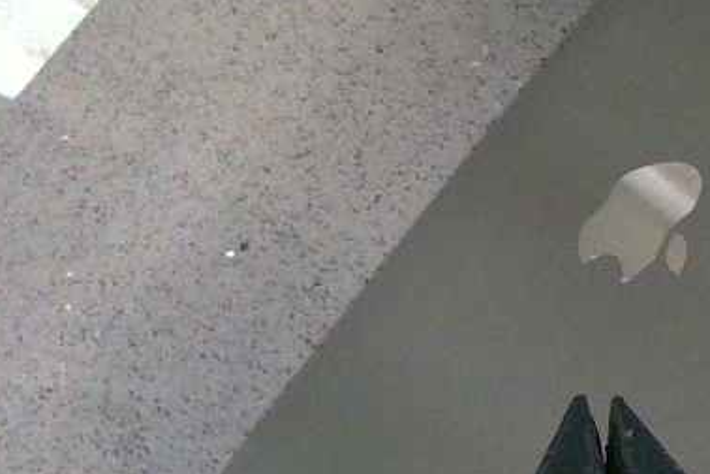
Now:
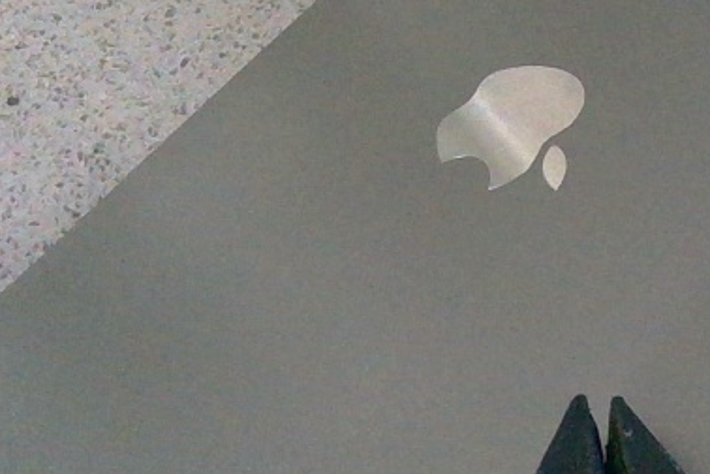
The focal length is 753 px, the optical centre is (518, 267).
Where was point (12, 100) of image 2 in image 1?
[243, 246]
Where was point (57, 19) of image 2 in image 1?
[267, 171]
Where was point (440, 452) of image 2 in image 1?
out of view
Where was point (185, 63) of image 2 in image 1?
[377, 198]
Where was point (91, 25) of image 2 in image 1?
[295, 173]
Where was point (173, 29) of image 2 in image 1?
[366, 168]
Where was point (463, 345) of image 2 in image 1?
hidden
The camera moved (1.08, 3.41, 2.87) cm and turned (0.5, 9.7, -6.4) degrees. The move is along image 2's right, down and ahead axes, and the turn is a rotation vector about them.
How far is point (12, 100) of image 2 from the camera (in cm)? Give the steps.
Match in image 1: (243, 246)
Lens distortion: small
Without the rotation = (243, 246) rotated by (-0.5, -9.7, 6.4) degrees = (92, 211)
Disparity in y = 211 - 100 = 111 px
Pixels from centre = 211 - 267 = -56 px
Depth = (focal length × move down - pixels from centre × move ahead) / disparity = (753 × 3.41 - (-56) × 2.87) / 111 = (2567.73 - (-160.72)) / 111 = 2728.45 / 111 = 24.6 cm
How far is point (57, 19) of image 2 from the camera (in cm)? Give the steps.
Match in image 1: (267, 171)
Lens distortion: small
Without the rotation = (267, 171) rotated by (-0.5, -9.7, 6.4) degrees = (129, 134)
Disparity in y = 134 - 19 = 115 px
Pixels from centre = 134 - 267 = -133 px
Depth = (focal length × move down - pixels from centre × move ahead) / disparity = (753 × 3.41 - (-133) × 2.87) / 115 = (2567.73 - (-381.71)) / 115 = 2949.44 / 115 = 25.6 cm
